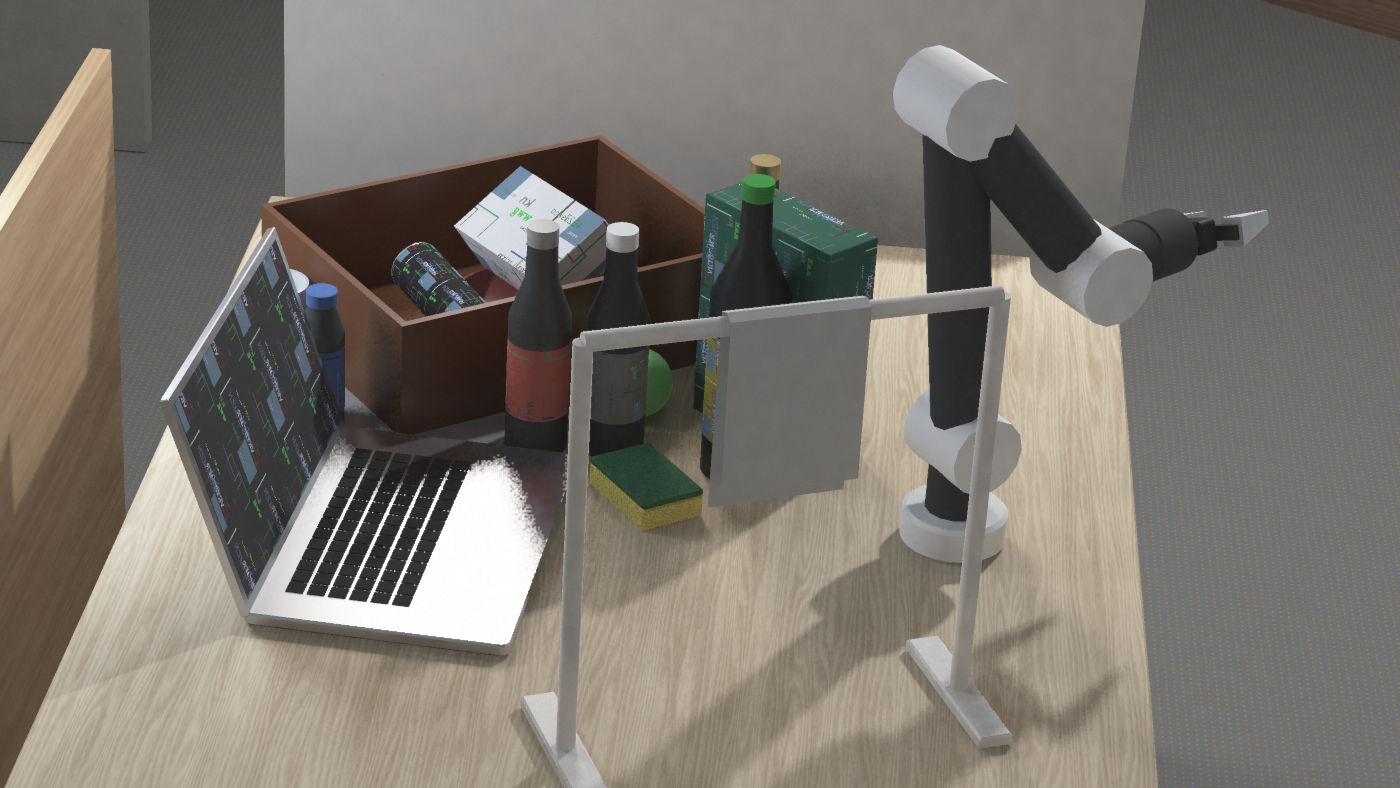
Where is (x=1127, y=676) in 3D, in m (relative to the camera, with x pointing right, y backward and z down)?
(0.371, -2.887, 0.245)

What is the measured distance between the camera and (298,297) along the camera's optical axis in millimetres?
3117

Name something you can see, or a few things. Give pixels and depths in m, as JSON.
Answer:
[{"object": "sponge", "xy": [646, 486], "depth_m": 3.073}, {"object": "laptop", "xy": [349, 492], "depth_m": 3.064}]

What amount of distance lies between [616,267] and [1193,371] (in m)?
2.021

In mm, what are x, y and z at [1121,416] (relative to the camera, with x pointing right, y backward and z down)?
(419, -3308, 22)

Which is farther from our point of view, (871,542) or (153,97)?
(153,97)

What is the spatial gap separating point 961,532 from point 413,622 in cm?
51.2

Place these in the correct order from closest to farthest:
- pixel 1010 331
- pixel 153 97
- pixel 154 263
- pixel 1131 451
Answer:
1. pixel 1010 331
2. pixel 1131 451
3. pixel 154 263
4. pixel 153 97

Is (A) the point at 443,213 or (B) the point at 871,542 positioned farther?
(A) the point at 443,213

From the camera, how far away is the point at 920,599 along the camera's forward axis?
298.1 cm

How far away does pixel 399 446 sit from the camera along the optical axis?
314.7cm

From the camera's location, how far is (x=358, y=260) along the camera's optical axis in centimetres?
343.4

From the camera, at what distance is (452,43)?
370.4 centimetres

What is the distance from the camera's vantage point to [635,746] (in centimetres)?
275.1

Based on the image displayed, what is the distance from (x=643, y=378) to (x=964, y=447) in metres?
0.342

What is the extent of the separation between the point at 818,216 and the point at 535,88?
0.682 meters

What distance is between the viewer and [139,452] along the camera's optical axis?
4.556 metres

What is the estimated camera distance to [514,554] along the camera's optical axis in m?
2.985
